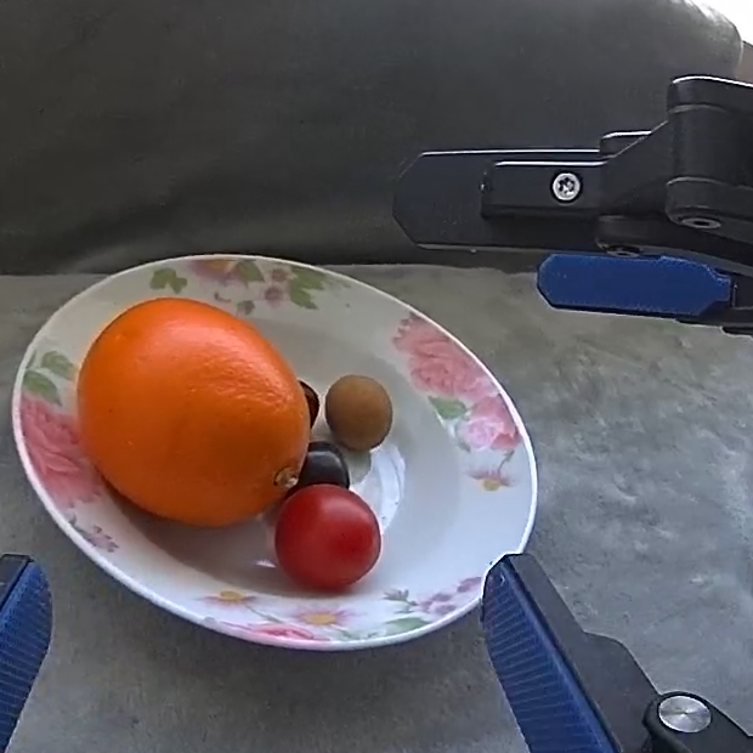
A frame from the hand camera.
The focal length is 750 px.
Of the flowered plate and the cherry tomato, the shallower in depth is the cherry tomato.
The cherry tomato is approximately 32 millimeters in width.
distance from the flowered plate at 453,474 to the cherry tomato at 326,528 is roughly 70 millimeters
